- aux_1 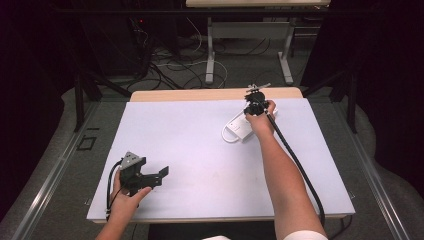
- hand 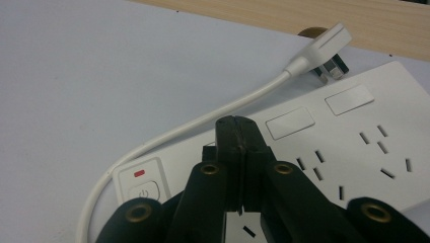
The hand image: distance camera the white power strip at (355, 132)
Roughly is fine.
14 cm

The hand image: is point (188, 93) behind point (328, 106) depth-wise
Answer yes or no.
Yes

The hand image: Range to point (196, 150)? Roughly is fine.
14 cm

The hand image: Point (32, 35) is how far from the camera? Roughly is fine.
23 cm

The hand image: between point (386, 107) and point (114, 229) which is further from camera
Point (386, 107)

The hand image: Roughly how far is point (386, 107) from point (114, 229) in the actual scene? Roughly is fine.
17 cm

